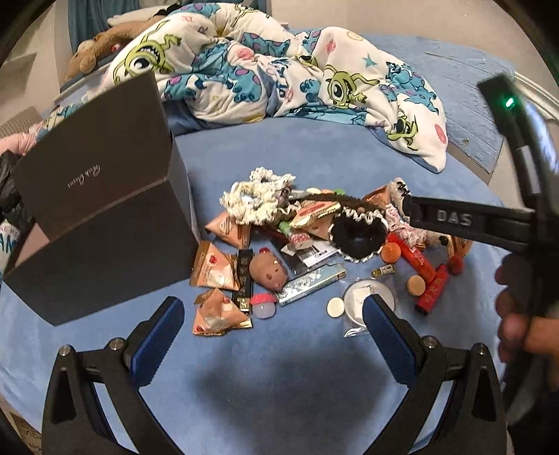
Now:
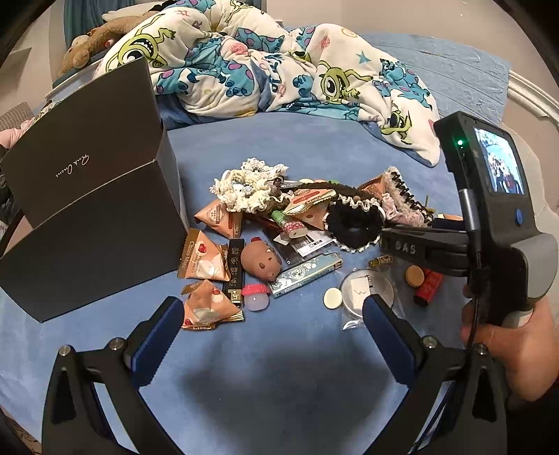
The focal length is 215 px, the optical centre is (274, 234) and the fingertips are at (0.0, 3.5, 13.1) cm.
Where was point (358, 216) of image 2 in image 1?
[362, 227]
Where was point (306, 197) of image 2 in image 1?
[312, 209]
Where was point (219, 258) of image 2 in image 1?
[228, 269]
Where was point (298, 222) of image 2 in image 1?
[304, 233]
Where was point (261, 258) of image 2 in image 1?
[268, 269]
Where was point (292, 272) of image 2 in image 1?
[298, 282]
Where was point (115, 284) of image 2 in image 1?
[129, 291]
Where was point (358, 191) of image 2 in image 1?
[363, 202]
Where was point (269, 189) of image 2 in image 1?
[276, 201]
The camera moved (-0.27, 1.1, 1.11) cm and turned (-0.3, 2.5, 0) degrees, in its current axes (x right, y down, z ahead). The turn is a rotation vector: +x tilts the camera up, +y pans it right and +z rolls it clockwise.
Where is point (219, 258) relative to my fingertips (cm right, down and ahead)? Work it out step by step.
In image 1: (228, 269)
Lens distortion: small
Without the rotation = (228, 269) rotated by (0.3, -2.5, 0) degrees = (218, 268)
Parallax in y = 268 − 258 = 10 px
Pixels from centre = 268 − 234 = 34 px
Depth = (focal length × move down − pixels from centre × move ahead) ÷ parallax = (215 × 1.1 − 34 × 1.11) ÷ 10 = (236.5 − 37.74) ÷ 10 = 198.76 ÷ 10 = 19.9 cm
Right of the camera ≈ -5.2 cm
Down from the camera ≈ 2.4 cm
From the fingertips = (right, down, depth) − fingertips = (-5.2, 2.4, 19.9) − (0.0, 3.5, 13.1) = (-5.2, -1.1, 6.8) cm
Would closing now pinch that exact spot? no
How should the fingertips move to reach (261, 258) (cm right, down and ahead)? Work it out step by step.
In image 1: (268, 269)
Lens distortion: small
Without the rotation = (268, 269) rotated by (0.3, -2.5, 0) degrees = (259, 268)
Parallax in y = 268 − 258 = 10 px
Pixels from centre = 268 − 234 = 34 px
Depth = (focal length × move down − pixels from centre × move ahead) ÷ parallax = (215 × 1.1 − 34 × 1.11) ÷ 10 = (236.5 − 37.74) ÷ 10 = 198.76 ÷ 10 = 19.9 cm
Right of the camera = (x − centre x) × depth ÷ focal length = (261 − 274) × 19.9 ÷ 215 = -1.2 cm
Down from the camera = (y − centre y) × depth ÷ focal length = (258 − 234) × 19.9 ÷ 215 = 2.2 cm
From the fingertips = (right, down, depth) − fingertips = (-1.2, 2.2, 19.9) − (0.0, 3.5, 13.1) = (-1.2, -1.3, 6.8) cm
Would closing now pinch that exact spot? no
